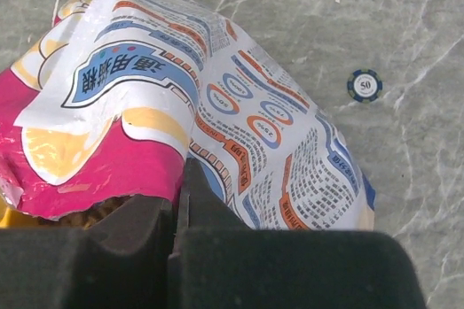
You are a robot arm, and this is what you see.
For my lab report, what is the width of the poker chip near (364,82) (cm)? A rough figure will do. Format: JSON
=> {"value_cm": 4}
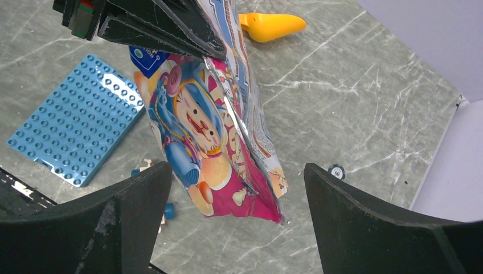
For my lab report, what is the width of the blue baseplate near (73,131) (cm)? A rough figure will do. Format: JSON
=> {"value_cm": 13}
